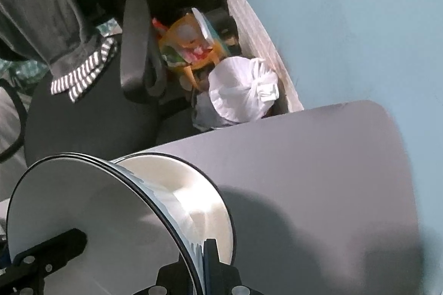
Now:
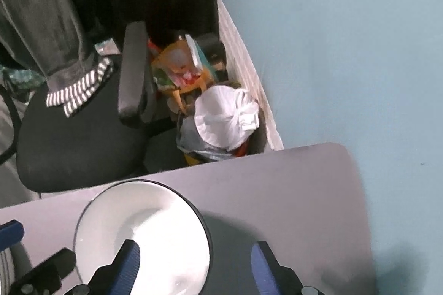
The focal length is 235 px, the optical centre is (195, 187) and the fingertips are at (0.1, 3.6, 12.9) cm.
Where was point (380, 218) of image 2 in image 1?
[425, 180]
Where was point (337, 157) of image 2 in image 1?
[372, 116]
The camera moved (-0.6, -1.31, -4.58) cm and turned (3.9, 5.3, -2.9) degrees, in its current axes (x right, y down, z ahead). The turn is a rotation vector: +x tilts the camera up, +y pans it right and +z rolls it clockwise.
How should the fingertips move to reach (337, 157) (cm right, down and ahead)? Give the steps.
In image 1: (372, 116)
Lens distortion: too large to triangulate
Depth ≈ 25.8 cm
Right of the camera ≈ 18.1 cm
Down from the camera ≈ -3.7 cm
Offset = (right, down, depth) - fingertips = (18.1, -3.7, 25.8) - (0.1, 3.6, 12.9) = (18.0, -7.3, 12.9) cm
Is that point where the fingertips would close? no
